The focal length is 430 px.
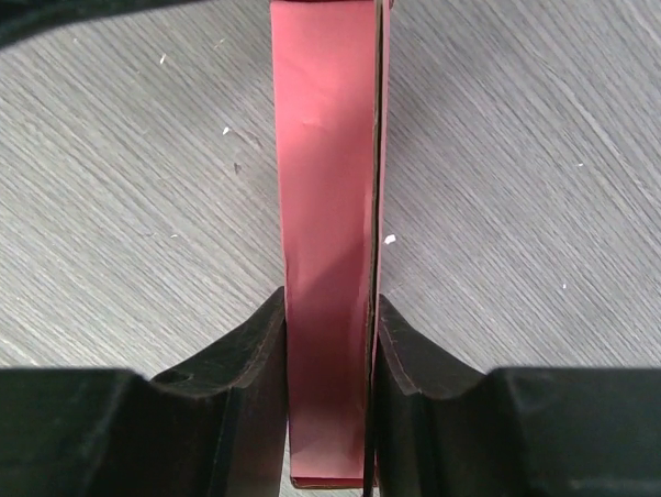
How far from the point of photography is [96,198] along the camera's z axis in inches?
7.09

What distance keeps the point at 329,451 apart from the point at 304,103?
0.317ft

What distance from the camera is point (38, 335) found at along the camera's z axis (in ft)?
0.650

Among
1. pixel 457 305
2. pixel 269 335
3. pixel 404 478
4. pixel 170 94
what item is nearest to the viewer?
pixel 404 478

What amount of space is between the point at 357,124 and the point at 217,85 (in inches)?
3.46

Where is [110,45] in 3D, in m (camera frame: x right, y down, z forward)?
(-0.084, -0.077, 0.164)

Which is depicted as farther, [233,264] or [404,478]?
[233,264]

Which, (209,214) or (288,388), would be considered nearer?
(288,388)

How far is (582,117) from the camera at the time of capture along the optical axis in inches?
6.64

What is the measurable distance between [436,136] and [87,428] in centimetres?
16.3

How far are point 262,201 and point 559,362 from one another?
0.156 m

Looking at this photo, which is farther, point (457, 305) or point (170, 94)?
point (457, 305)

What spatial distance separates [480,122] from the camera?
17.0cm

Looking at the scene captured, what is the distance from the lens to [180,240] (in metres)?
0.185

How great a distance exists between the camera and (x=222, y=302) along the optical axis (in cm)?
19.3

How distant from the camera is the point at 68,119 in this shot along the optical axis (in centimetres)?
17.1

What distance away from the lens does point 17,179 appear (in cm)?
17.8

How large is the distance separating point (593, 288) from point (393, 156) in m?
0.108

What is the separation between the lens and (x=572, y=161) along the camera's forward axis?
17.3 centimetres

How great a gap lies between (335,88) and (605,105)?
0.421 feet

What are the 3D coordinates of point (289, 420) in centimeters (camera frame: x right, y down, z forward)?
(-1.2, 4.9, 12.3)

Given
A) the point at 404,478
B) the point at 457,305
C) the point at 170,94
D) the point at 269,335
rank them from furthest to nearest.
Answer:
1. the point at 457,305
2. the point at 170,94
3. the point at 269,335
4. the point at 404,478

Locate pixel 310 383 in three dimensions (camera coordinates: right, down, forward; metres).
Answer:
(-0.006, 0.038, 0.121)
